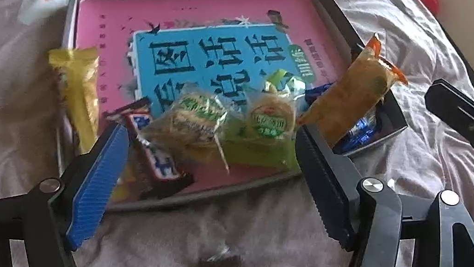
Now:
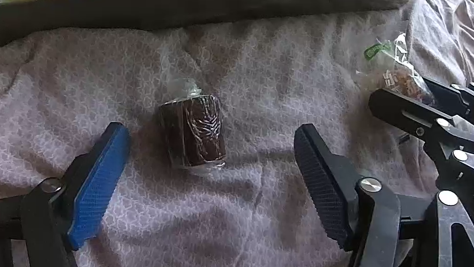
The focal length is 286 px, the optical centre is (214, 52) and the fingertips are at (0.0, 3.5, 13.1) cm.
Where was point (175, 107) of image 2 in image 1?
[213, 262]
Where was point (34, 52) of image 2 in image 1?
[112, 227]
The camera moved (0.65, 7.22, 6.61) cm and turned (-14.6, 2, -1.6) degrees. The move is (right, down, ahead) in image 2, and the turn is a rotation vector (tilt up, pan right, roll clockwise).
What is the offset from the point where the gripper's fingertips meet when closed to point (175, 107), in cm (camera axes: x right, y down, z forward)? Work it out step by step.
Same point in image 1: (213, 262)
Lens distortion: too large to triangulate
Depth ≈ 11.3 cm
Right of the camera = (x - centre x) × depth / focal length = (175 - 214) × 11.3 / 286 = -1.5 cm
Down from the camera = (y - centre y) × depth / focal length = (107 - 52) × 11.3 / 286 = 2.2 cm
Offset = (right, down, depth) - fingertips = (-1.5, 2.2, 11.3) - (0.0, 3.5, 13.1) = (-1.5, -1.3, -1.8) cm
Would closing now pinch that exact spot? maybe
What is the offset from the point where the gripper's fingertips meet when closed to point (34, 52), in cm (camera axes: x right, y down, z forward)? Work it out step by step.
Same point in image 1: (112, 227)
Lens distortion: too large to triangulate
Depth ≈ 11.3 cm
Right of the camera ≈ -8.3 cm
Down from the camera ≈ 0.0 cm
Offset = (right, down, depth) - fingertips = (-8.3, 0.0, 11.3) - (0.0, 3.5, 13.1) = (-8.3, -3.5, -1.8) cm
Would closing now pinch that exact spot? no
